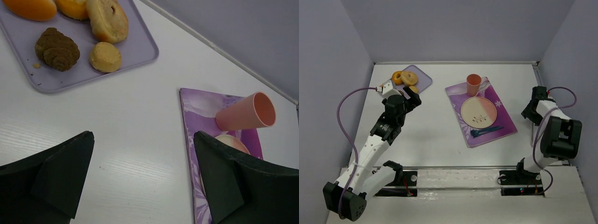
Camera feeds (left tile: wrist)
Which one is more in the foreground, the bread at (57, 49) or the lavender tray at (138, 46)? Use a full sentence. Comparing the bread at (57, 49) and the lavender tray at (138, 46), the smaller distance from the camera belongs to the bread.
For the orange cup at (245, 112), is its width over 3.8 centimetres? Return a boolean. True
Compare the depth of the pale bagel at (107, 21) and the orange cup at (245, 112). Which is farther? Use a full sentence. Depth comparison of the pale bagel at (107, 21) and the orange cup at (245, 112): the farther is the orange cup.
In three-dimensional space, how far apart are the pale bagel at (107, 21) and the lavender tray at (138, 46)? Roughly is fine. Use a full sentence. The straight-line distance between the pale bagel at (107, 21) and the lavender tray at (138, 46) is 11 centimetres.
